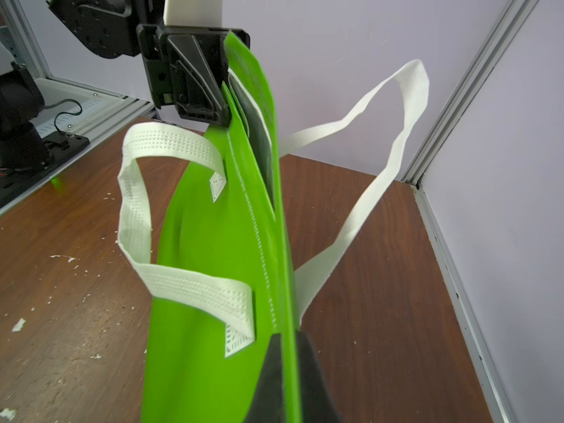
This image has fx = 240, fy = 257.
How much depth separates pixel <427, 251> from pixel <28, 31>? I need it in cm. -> 10.5 centimeters
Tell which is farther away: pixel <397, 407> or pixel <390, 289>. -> Pixel <390, 289>
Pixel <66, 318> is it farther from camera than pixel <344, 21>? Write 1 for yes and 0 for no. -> 0
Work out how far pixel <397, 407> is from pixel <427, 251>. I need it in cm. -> 27.8 centimeters
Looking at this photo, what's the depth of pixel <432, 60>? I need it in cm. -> 48.2 centimeters
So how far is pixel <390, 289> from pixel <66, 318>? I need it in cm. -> 44.9 centimeters
